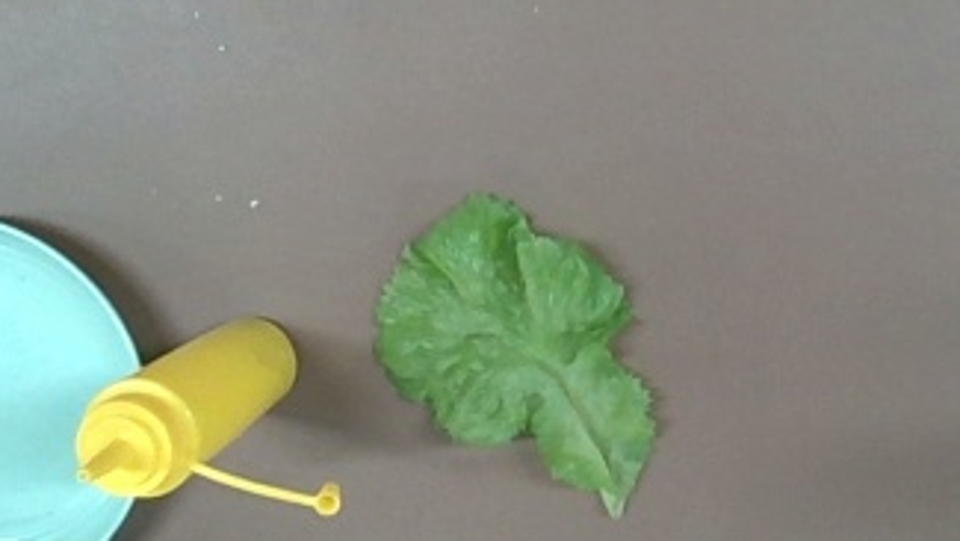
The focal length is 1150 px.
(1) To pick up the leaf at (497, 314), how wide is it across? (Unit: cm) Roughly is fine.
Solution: 14 centimeters
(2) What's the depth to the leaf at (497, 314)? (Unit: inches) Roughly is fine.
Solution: 22 inches
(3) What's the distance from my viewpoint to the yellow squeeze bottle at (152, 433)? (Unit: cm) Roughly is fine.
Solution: 43 centimeters
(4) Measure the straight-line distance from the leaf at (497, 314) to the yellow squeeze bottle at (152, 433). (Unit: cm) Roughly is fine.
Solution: 18 centimeters
